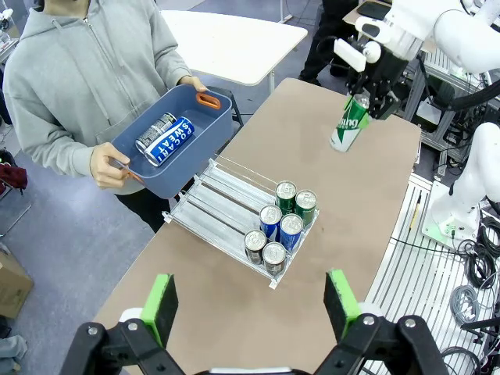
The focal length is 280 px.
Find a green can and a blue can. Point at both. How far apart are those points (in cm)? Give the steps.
Green can: pixel (306, 199), depth: about 65.2 cm
Blue can: pixel (181, 130), depth: about 67.7 cm
Gap across the image: about 34.8 cm
Depth gap = 67.7 - 65.2 = 2.5 cm
Straight-line distance = sqrt(gap across the image^2 + depth gap^2) = sqrt(34.8^2 + 2.5^2) = 34.9 cm
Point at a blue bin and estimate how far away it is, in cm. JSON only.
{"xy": [207, 109], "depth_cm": 74.9}
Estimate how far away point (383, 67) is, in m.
0.43
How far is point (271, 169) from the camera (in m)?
0.88
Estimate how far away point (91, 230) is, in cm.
181.6
